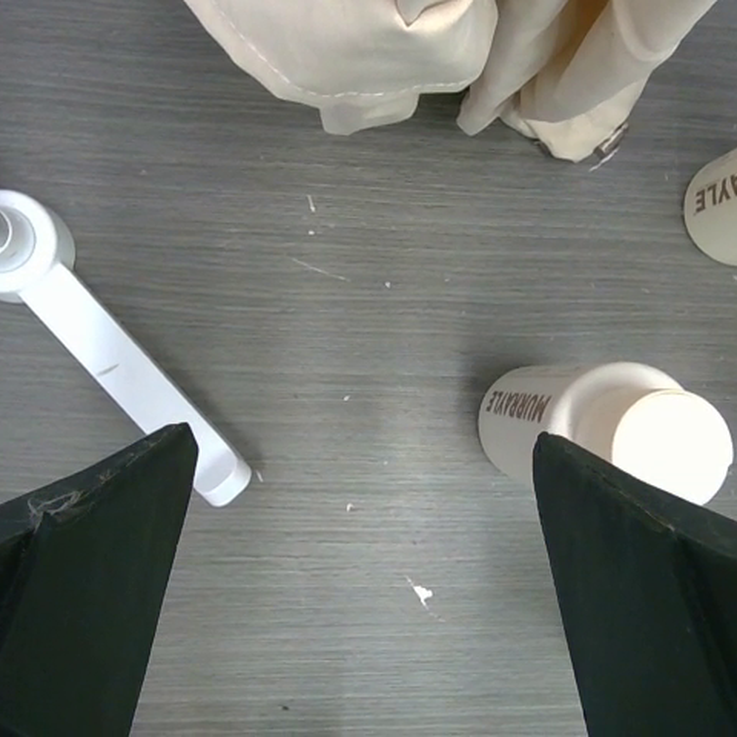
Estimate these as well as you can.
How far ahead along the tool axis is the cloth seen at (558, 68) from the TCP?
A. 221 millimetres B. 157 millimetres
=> B.
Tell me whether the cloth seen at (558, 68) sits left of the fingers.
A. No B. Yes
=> A.
